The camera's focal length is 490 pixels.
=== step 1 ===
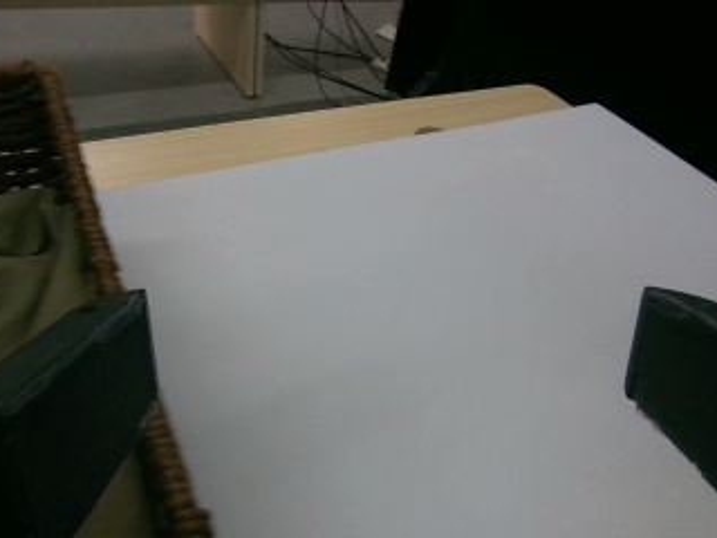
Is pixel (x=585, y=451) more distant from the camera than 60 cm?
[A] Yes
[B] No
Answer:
[B]
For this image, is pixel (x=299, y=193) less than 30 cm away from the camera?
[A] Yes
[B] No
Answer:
[B]
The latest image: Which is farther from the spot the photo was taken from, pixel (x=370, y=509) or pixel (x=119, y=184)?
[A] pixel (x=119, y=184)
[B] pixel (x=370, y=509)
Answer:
[A]
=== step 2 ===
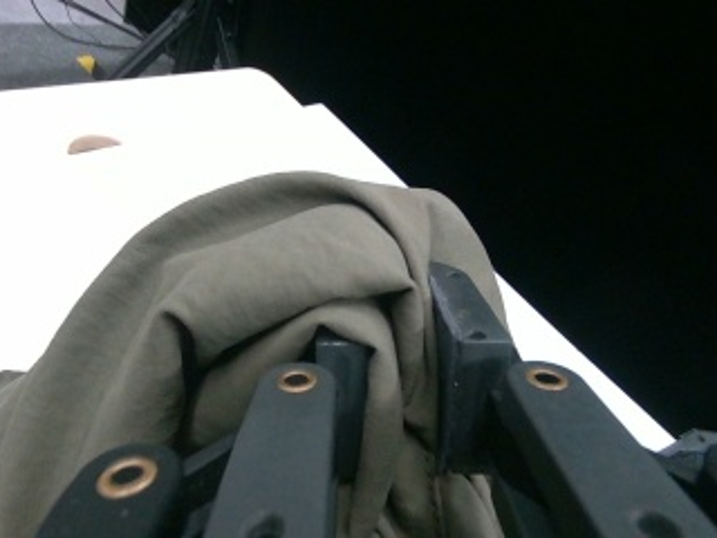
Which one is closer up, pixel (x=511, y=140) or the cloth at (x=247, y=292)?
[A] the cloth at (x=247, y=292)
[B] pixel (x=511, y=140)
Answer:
[A]
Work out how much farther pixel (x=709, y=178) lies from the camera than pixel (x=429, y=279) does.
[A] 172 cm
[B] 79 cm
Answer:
[B]
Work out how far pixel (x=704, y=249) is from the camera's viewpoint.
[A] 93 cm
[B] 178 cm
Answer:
[A]
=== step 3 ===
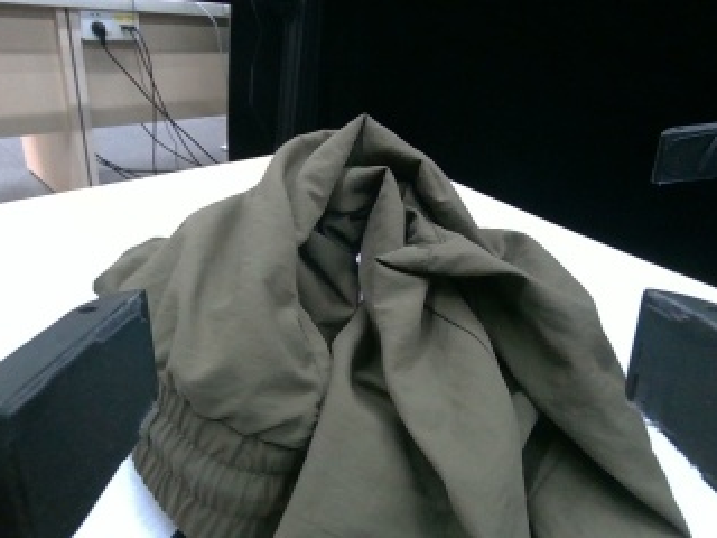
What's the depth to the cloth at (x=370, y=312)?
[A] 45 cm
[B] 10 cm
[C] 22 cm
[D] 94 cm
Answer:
[C]
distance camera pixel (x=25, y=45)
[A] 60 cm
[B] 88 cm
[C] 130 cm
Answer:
[C]
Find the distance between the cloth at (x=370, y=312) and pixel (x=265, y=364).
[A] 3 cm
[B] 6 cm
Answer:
[B]
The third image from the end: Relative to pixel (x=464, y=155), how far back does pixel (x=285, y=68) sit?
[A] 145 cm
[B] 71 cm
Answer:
[A]
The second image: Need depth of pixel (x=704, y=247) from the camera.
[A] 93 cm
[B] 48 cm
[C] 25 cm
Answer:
[A]
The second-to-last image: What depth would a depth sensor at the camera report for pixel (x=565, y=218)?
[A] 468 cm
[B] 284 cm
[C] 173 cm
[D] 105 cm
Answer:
[D]
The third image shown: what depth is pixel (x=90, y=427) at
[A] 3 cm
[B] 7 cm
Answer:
[B]
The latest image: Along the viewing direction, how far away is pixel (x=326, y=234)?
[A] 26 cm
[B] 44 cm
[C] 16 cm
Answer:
[A]
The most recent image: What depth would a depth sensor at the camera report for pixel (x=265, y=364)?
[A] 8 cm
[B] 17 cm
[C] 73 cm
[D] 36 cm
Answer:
[B]
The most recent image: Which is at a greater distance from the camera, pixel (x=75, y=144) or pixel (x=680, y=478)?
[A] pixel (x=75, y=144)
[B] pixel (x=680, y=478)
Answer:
[A]
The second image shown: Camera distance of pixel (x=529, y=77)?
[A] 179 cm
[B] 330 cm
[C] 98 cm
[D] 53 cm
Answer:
[C]
